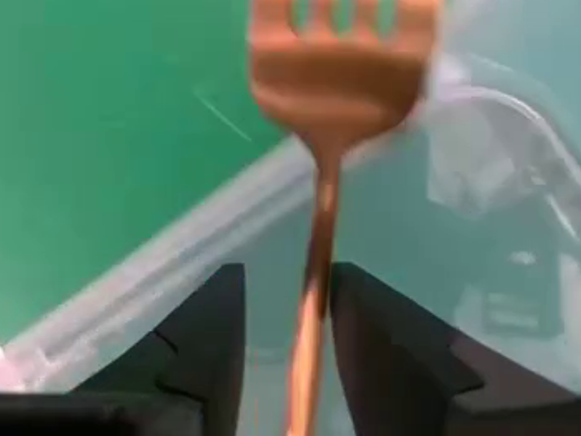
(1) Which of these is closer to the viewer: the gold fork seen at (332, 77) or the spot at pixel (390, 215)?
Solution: the gold fork seen at (332, 77)
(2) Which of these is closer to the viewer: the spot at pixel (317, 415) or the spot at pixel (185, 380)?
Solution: the spot at pixel (185, 380)
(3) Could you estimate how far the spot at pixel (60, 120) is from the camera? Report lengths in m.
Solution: ~0.16 m
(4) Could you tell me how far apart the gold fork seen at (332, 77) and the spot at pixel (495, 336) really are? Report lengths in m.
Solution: ~0.09 m
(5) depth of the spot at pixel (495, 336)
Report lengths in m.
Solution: ~0.15 m
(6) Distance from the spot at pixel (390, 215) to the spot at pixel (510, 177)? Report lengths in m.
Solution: ~0.03 m
